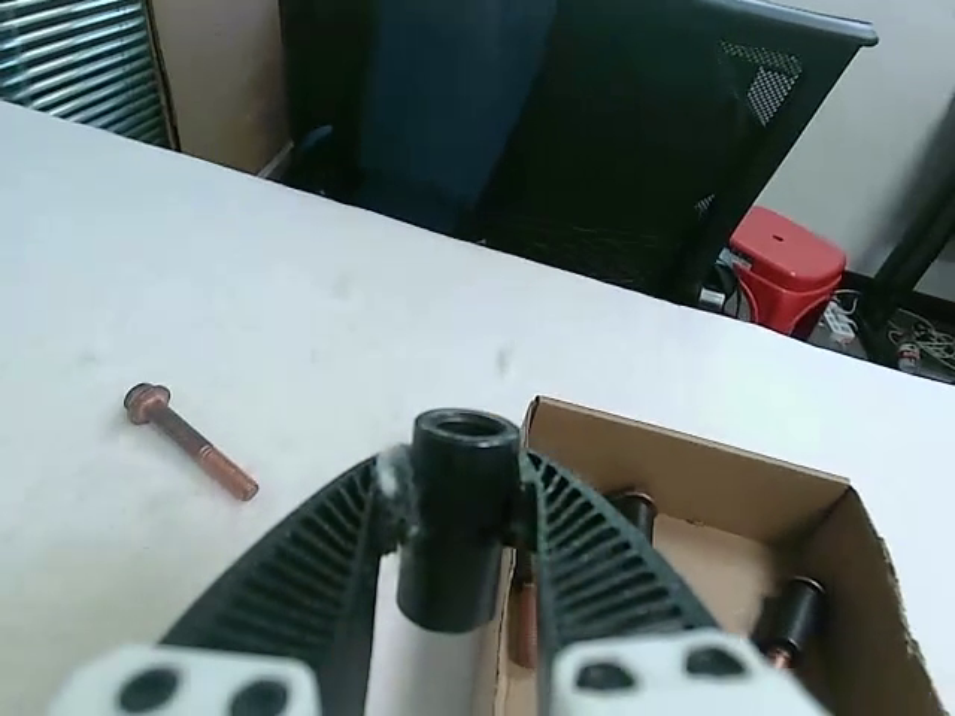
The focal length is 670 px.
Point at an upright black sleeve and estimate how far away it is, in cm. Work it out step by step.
Location: (451, 513)
Edge pixels: (410, 516), (513, 526)
Size in pixels = sqrt((513 - 410)^2 + (526 - 516)^2) = 103 px
Real size ≈ 2.0 cm
Distance from the camera = focal length * real size / size in pixels = 670 * 2.0 / 103 = 13.0 cm
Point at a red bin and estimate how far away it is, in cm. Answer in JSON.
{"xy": [784, 263], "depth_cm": 176.0}
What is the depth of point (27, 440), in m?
0.303
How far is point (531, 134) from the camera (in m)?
0.649
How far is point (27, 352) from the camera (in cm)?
34.3
